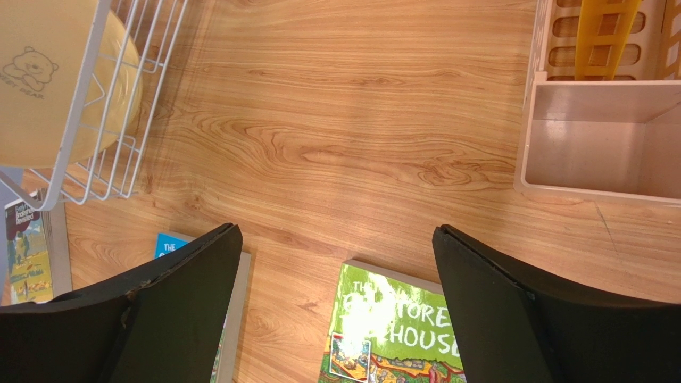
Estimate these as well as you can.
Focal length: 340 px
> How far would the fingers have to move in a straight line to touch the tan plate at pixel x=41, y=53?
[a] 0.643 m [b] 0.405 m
b
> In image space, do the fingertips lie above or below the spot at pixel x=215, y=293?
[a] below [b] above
b
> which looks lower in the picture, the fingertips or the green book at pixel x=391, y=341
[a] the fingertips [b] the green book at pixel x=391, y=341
b
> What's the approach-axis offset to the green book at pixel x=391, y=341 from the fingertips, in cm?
0.5 cm
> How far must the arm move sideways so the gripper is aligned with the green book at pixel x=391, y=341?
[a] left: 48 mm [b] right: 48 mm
b
